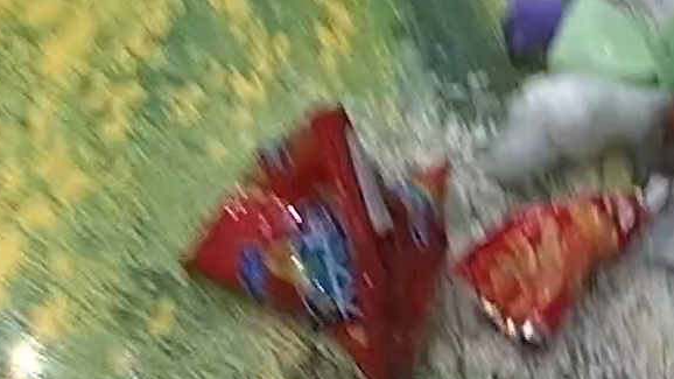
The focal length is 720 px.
With col = 1 - int(2 * x / width), which index would the orange-red wrapper get, column 0 or column 1?
=> column 0
Would the test x > width / 2 evaluate to true for the orange-red wrapper?
=> yes
